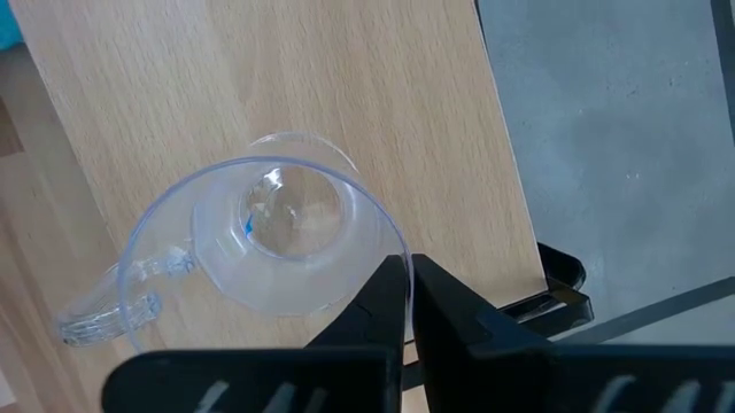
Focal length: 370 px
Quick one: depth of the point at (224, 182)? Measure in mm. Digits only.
165
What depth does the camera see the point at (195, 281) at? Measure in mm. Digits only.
178
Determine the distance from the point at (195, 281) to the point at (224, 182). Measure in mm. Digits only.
52
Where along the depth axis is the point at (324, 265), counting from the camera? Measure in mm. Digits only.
180
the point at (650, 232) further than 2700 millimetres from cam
no
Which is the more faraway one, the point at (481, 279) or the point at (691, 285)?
point at (691, 285)
